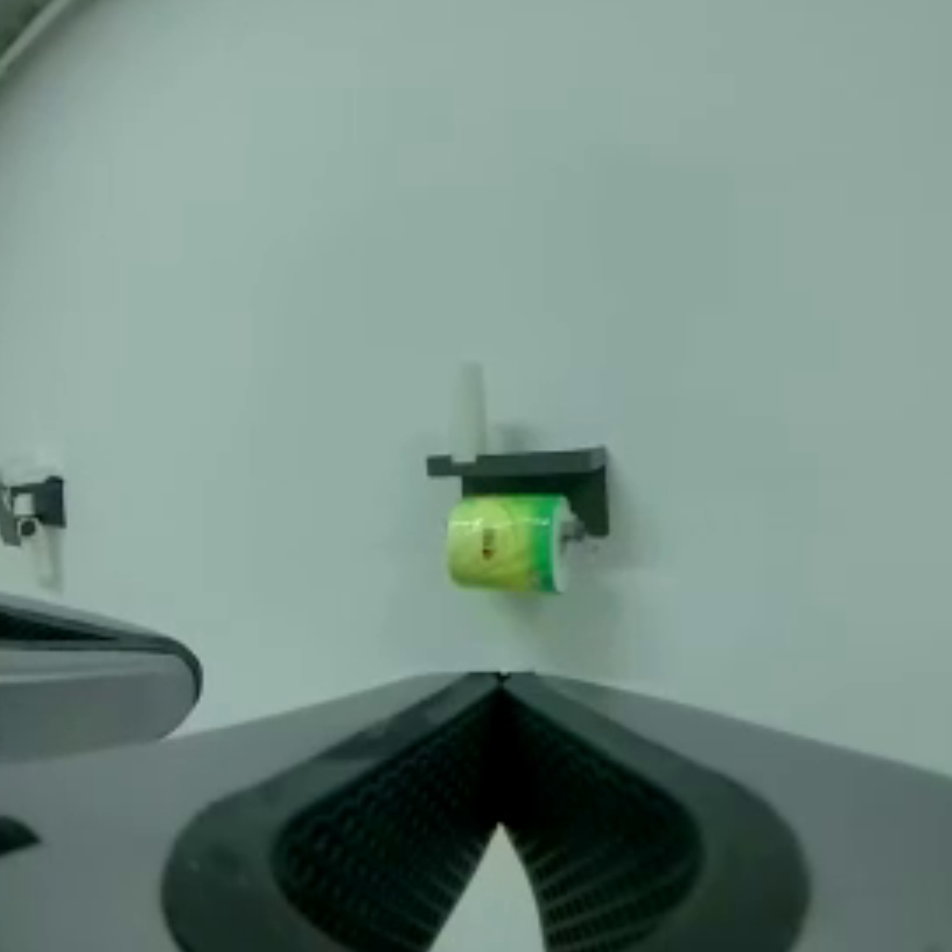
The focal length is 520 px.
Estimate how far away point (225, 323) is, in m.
0.780
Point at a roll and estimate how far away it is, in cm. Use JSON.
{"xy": [505, 544], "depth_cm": 47.7}
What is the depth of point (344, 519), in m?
0.678
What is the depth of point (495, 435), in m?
0.608
